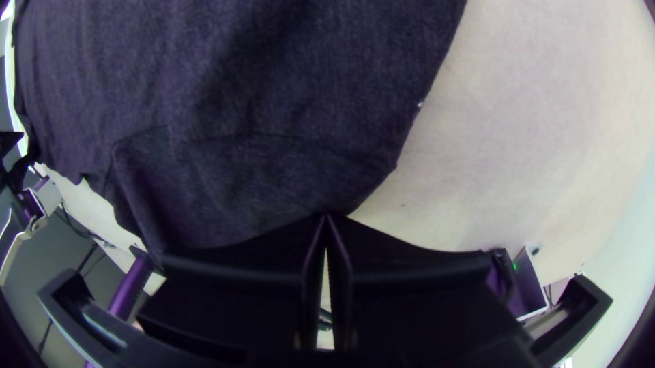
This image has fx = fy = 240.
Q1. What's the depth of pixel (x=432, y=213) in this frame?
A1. It's 4.3 in away.

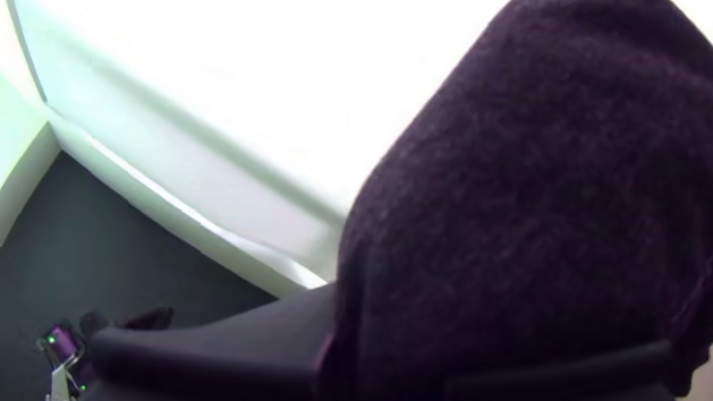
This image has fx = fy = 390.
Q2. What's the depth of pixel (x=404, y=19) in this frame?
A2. It's 13.0 in away.

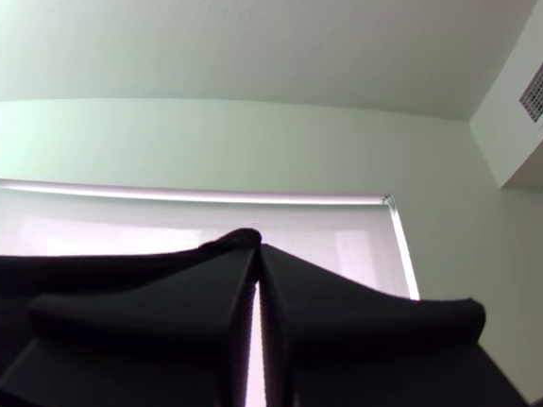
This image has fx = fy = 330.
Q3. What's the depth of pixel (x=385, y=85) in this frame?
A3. It's 42.4 in away.

